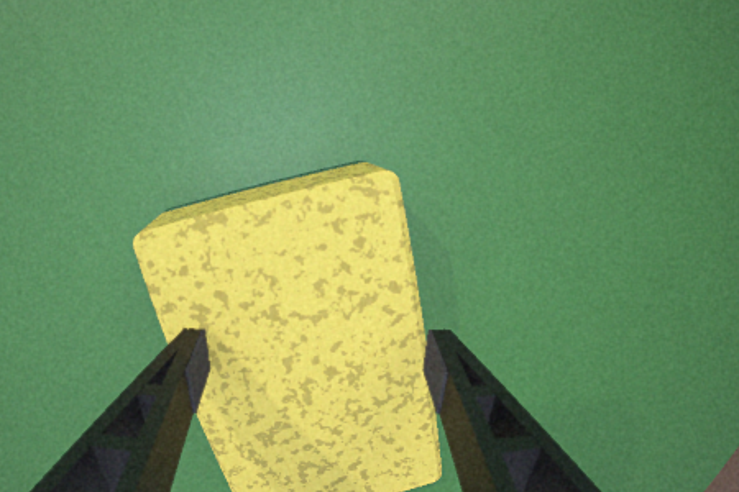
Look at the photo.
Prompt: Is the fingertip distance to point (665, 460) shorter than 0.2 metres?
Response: no

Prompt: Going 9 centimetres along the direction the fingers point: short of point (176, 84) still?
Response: no

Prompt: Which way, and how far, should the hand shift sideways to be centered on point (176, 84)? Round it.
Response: Should be 4 centimetres to the left.

